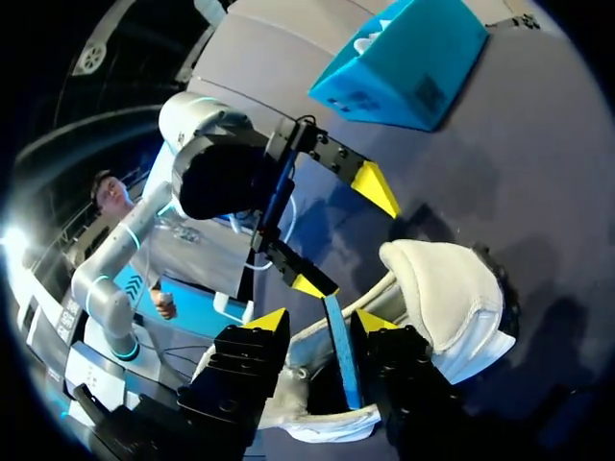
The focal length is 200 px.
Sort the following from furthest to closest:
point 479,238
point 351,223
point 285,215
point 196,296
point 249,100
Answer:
point 196,296
point 249,100
point 285,215
point 351,223
point 479,238

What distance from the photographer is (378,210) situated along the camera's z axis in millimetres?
274

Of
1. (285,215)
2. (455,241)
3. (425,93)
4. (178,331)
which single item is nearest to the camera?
(455,241)

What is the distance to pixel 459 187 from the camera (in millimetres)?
169

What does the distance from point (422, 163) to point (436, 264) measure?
20.9 cm

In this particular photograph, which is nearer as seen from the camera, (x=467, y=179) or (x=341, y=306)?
(x=467, y=179)

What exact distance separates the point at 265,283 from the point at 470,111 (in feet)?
2.078

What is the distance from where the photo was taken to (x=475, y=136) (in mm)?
159

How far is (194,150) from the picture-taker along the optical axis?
115mm

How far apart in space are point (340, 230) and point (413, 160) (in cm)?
16.5

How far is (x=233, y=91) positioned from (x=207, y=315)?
8.270 ft

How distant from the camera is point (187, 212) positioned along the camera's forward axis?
13.3 cm

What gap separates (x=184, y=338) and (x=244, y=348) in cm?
254.6

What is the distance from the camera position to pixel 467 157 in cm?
16.7

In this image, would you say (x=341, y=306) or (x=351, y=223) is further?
(x=351, y=223)

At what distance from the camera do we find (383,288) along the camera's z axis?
0.378 ft

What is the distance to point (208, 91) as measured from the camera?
1.223m

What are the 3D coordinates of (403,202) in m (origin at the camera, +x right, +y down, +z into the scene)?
(0.103, -0.043, 0.238)

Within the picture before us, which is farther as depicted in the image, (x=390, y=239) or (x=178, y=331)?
(x=178, y=331)

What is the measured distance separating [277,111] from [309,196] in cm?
138.4

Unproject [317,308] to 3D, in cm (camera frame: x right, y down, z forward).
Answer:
(-0.6, 11.7, 31.3)

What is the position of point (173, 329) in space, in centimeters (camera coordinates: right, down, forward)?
(-173.0, 109.8, 171.4)

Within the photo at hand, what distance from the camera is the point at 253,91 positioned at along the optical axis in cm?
130.6
